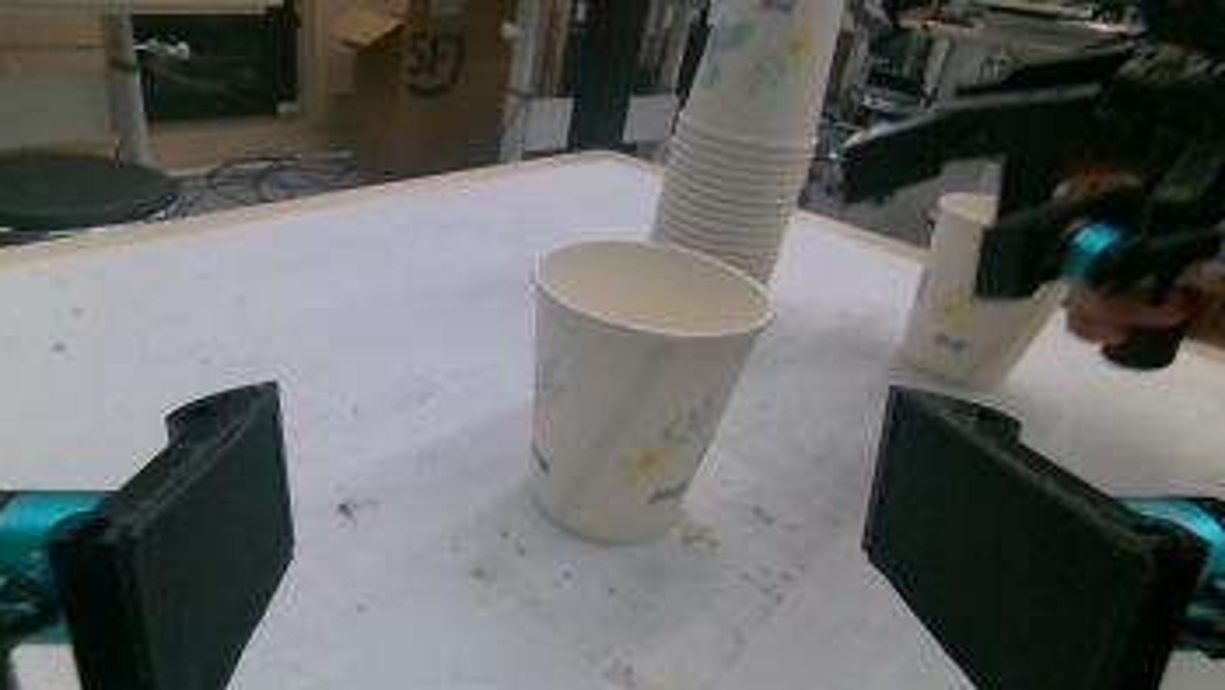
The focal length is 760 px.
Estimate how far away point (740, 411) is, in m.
0.335
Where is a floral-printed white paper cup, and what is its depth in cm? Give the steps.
Position in the image: (754, 96)
Opposite edges: (706, 49), (826, 76)
Size in the image = sqrt((826 - 706)**2 + (76 - 49)**2) = 123 px
Actual size ~ 5.9 cm
Distance from the camera = focal length * actual size / size in the image = 760 * 5.9 / 123 = 36.5 cm
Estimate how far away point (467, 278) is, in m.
0.421
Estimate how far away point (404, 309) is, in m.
0.379
